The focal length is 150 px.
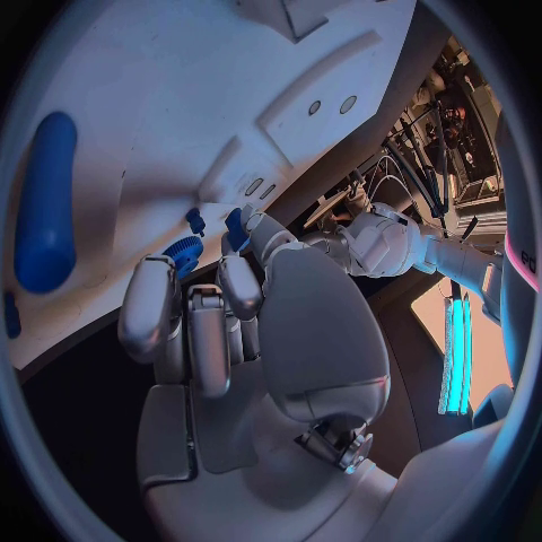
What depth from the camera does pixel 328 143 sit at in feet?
0.54

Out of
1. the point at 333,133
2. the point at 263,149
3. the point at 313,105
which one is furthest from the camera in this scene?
the point at 333,133

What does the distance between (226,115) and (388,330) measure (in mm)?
2405

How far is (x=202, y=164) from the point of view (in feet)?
0.29

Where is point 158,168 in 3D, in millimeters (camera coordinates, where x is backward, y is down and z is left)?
(-66, -47, 61)

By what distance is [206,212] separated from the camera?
0.478ft

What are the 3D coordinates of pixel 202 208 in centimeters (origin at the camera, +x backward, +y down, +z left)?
(-13.5, -4.8, 6.2)

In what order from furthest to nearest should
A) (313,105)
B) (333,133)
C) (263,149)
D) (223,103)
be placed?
(333,133), (263,149), (313,105), (223,103)

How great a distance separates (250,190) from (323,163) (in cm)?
18.0

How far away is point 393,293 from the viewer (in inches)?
81.49

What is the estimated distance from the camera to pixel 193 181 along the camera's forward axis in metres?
0.10

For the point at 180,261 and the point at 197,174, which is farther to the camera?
the point at 180,261

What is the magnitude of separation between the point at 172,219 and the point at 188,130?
0.230ft

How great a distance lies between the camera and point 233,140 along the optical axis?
0.09 meters

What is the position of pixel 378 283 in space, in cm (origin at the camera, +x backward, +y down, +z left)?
(-242.4, 19.7, -211.7)

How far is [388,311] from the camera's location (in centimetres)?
186.8

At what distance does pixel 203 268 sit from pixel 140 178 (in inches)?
10.85

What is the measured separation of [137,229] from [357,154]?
46.4 cm

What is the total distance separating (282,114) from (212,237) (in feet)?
0.54

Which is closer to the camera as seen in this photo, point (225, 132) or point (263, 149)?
point (225, 132)

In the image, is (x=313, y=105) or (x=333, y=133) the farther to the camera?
(x=333, y=133)

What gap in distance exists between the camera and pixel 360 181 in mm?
1043

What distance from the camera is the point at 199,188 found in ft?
0.35
